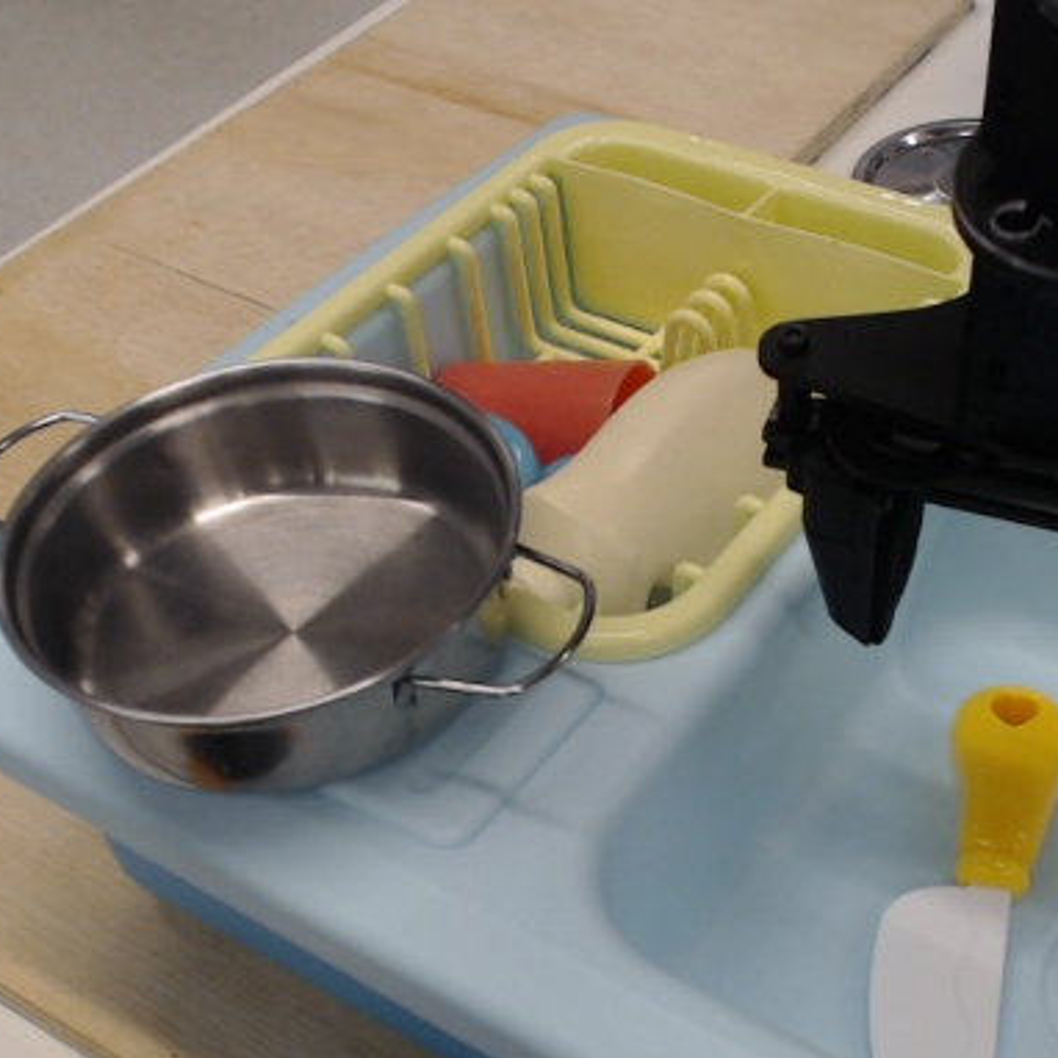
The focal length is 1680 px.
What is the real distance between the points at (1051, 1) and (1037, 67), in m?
0.011
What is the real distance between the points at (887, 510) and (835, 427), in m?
0.019
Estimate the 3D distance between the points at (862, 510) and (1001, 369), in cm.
4.3
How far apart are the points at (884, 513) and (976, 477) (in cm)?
1.8
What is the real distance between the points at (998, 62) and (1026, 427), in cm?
6.3
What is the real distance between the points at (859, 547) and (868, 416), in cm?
2.5
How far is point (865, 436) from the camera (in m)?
0.298
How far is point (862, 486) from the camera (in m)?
0.297
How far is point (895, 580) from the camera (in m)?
0.339
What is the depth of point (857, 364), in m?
0.290
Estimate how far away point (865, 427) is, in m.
0.297
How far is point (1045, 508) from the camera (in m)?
0.298
